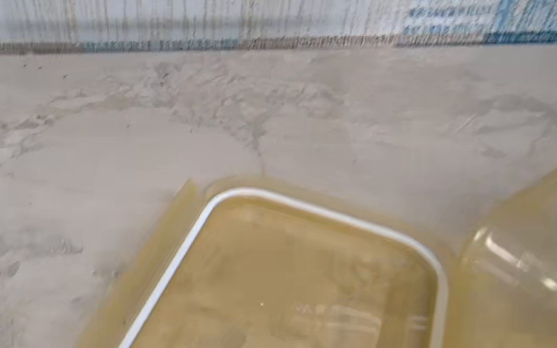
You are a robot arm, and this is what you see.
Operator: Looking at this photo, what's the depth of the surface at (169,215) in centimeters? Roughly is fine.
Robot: Depth: 25cm.
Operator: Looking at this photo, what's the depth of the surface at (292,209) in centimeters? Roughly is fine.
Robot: Depth: 27cm.
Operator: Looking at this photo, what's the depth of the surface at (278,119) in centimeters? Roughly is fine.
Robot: Depth: 34cm.
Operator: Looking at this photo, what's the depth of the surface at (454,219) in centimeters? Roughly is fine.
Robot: Depth: 28cm.
